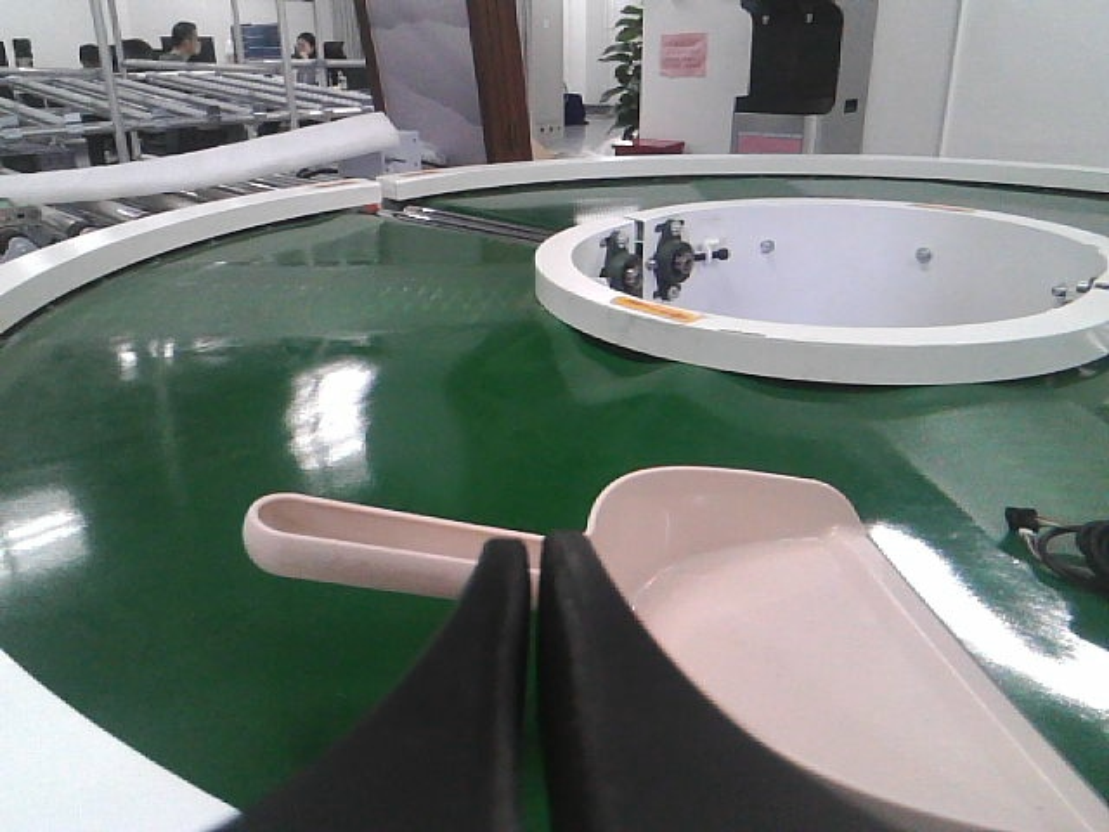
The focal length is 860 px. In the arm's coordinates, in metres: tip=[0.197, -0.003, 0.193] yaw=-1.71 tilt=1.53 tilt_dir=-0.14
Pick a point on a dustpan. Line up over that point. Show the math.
Dustpan: at (780, 591)
Going straight down, the gripper lands: below the image
Offset right in the image ≈ 0.117 m
Offset up in the image ≈ 0.229 m
Image right, in the arm's axes = (cos(yaw), sin(yaw)) = (cos(-1.71), sin(-1.71)) = (-0.139, -0.990)
Image up, in the arm's axes = (-sin(yaw), cos(yaw)) = (0.990, -0.139)
Move = offset right · image right + offset up · image up = 0.117 · (-0.139, -0.990) + 0.229 · (0.990, -0.139) = (0.210, -0.148) m
Target = tip + move = (0.197, -0.003) + (0.210, -0.148) = (0.407, -0.151) m
Length of the move = √(0.210² + (-0.148)²) = 0.257 m
Already lined up (within 0.02 m)? 0.257 ≥ 0.02, so no
